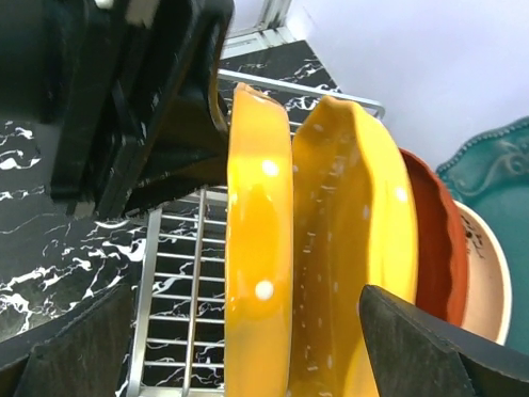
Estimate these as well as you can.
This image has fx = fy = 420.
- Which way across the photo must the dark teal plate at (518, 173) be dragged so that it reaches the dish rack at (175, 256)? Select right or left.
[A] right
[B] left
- [B] left
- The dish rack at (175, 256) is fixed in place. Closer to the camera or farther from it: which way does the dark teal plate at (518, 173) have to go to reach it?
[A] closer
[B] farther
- [B] farther
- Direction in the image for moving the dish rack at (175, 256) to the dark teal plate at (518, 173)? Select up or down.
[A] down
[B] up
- [B] up
